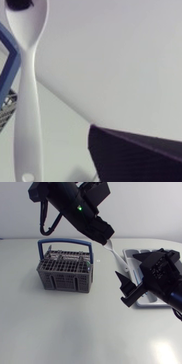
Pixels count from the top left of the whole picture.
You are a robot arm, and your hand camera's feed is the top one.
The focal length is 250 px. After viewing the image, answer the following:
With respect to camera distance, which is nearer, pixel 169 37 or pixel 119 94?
pixel 169 37

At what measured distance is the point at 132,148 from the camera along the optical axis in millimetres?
79

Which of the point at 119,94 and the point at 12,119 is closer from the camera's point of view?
the point at 12,119

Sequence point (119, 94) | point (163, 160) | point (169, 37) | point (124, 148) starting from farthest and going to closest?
point (119, 94) → point (169, 37) → point (124, 148) → point (163, 160)

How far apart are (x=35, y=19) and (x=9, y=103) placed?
0.222 m

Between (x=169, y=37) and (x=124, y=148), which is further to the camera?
(x=169, y=37)

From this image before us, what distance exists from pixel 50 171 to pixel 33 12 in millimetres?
383

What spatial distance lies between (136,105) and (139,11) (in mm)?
261

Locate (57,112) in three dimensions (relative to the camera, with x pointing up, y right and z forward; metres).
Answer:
(-0.058, -0.090, 0.674)

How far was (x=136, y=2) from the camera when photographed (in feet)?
2.135

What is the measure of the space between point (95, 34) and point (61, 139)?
31.0cm

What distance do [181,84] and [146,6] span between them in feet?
0.766

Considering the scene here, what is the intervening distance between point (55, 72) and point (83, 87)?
9.9cm

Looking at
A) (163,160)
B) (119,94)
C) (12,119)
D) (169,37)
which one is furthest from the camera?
(119,94)

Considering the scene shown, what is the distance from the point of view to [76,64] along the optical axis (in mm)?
733

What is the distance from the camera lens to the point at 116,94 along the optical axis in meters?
0.722

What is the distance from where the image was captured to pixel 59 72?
751 mm

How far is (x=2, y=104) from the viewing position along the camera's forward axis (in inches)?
11.86

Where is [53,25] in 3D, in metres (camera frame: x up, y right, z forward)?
(0.195, -0.110, 0.724)

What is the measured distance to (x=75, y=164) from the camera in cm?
52.6

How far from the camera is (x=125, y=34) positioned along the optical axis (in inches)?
26.73

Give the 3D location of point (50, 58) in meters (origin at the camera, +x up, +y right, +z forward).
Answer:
(0.098, -0.121, 0.748)

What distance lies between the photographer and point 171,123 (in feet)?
2.286
